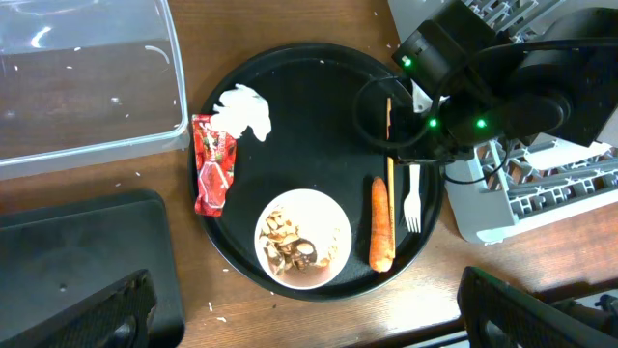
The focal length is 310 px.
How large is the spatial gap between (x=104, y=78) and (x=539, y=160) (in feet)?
2.10

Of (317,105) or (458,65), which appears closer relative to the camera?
(458,65)

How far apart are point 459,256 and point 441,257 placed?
0.097 ft

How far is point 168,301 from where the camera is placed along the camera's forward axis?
0.39 meters

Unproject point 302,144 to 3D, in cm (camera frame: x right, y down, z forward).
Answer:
(-1.0, -4.4, 45.3)

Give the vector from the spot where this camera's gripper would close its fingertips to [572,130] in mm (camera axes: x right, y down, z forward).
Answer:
(186, -66, 124)

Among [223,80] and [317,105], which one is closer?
[223,80]

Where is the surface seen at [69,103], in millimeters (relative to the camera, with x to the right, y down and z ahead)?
(-312, -92, 402)

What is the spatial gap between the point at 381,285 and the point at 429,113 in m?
0.24

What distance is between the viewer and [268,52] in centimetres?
45.0

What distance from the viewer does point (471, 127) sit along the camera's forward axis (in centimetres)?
28.0

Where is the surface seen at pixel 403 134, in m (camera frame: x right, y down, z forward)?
(0.109, -0.047, 0.365)

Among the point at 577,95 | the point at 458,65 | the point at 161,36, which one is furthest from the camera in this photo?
the point at 161,36

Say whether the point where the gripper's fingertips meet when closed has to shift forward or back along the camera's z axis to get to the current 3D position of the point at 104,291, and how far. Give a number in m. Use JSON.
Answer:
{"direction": "back", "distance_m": 0.018}

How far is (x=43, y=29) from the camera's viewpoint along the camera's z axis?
372mm

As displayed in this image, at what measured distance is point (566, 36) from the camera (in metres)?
0.21

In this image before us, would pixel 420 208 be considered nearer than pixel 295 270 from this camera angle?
No

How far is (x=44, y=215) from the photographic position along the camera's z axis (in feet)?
1.23

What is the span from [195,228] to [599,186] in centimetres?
66.2

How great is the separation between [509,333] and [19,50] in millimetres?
562

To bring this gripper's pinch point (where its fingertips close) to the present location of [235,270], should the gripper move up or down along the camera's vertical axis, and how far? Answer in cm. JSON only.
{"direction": "down", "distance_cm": 9.1}

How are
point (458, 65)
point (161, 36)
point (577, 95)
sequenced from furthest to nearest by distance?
point (161, 36), point (458, 65), point (577, 95)

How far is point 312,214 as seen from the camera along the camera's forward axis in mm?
409

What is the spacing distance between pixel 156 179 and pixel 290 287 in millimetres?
221

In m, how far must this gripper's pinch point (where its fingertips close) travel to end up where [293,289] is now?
0.33

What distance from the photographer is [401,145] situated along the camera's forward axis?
0.36 meters

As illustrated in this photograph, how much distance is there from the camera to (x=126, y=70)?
0.42 meters
